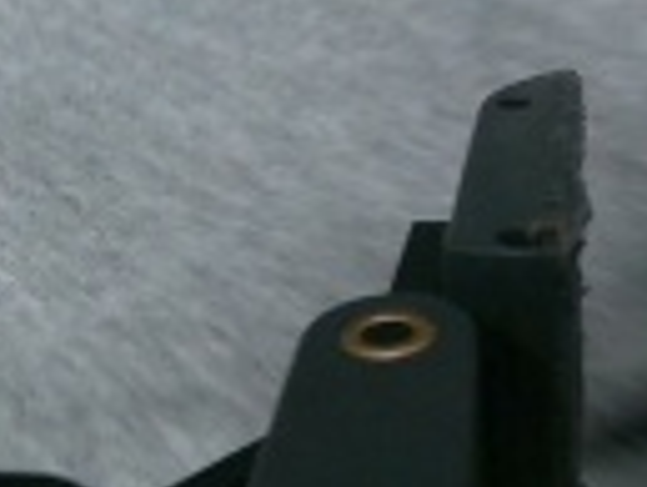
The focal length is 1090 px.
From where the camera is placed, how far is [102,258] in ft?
0.45

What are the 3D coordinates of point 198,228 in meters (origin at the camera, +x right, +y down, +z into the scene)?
(-0.014, -0.002, 0.137)

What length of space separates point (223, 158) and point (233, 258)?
0.055ft

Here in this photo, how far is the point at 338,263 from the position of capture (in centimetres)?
11.8

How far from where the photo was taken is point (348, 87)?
0.458ft

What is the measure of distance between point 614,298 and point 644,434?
0.046 ft

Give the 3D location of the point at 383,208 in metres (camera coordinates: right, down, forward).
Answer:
(0.007, -0.004, 0.122)

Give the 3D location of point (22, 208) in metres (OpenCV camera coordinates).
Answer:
(-0.034, -0.005, 0.141)

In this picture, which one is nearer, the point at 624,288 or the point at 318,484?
the point at 318,484

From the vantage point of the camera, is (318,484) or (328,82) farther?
(328,82)

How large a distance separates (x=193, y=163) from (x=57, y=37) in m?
0.03

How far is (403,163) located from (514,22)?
0.03m

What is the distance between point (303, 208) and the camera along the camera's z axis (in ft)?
0.42

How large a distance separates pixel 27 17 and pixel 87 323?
0.04 metres

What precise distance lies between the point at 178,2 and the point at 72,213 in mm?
31

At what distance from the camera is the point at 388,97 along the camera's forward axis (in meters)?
0.14

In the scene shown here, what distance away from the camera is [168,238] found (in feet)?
0.45

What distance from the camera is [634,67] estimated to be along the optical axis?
0.414 feet

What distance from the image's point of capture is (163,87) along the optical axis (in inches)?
5.70

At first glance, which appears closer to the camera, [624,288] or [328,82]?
[624,288]

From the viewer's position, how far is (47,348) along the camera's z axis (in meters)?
0.12

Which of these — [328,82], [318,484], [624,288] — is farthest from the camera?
[328,82]

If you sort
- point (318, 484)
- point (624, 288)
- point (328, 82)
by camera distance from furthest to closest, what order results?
point (328, 82), point (624, 288), point (318, 484)
